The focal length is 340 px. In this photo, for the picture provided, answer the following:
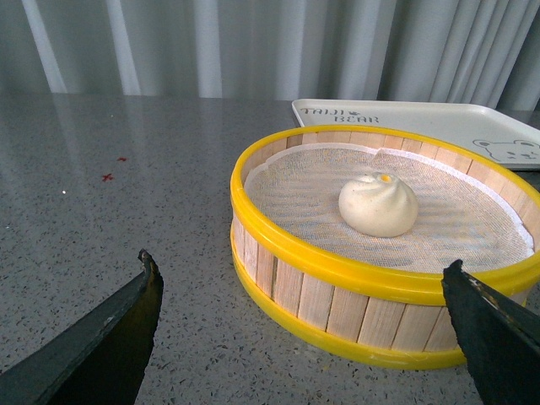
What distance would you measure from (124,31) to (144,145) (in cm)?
28.9

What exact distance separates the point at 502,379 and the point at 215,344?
15.6 cm

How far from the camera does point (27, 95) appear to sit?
639 millimetres

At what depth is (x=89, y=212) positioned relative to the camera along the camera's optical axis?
0.314m

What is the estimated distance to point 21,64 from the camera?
63.9cm

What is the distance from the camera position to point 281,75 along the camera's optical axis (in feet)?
2.186

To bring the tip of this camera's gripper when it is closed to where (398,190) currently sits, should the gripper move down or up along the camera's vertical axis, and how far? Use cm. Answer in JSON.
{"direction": "up", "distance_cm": 3.4}

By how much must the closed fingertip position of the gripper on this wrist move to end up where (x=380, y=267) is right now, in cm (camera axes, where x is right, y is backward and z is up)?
(4.6, -6.3, -0.8)

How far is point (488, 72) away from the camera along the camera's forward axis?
0.649 meters

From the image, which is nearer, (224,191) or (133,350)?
(133,350)

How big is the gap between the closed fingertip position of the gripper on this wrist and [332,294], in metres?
0.083

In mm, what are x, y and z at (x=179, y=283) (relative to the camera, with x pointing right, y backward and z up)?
(-65, -241, -55)

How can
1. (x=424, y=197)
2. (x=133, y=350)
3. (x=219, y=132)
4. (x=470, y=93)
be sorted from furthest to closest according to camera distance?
(x=470, y=93) → (x=219, y=132) → (x=424, y=197) → (x=133, y=350)

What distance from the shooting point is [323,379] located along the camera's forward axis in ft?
0.610

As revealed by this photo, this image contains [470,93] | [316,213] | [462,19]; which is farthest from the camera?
[470,93]

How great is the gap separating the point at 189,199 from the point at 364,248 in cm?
18.4

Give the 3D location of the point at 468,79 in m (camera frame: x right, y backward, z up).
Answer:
(0.391, -0.656, 0.251)

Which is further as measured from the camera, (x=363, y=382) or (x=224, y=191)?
(x=224, y=191)

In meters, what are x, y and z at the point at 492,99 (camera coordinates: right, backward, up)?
(0.456, -0.683, 0.222)

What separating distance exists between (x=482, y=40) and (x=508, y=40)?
0.166 ft

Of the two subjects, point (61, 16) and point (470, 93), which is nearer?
point (61, 16)

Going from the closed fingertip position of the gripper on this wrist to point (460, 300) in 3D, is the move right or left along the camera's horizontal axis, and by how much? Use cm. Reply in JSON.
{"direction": "right", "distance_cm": 4.3}

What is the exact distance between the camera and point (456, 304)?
0.307 ft

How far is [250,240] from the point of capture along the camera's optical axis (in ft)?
0.687

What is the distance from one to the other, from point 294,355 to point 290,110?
1.663ft

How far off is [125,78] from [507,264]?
2.243ft

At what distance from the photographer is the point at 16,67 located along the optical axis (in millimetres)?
641
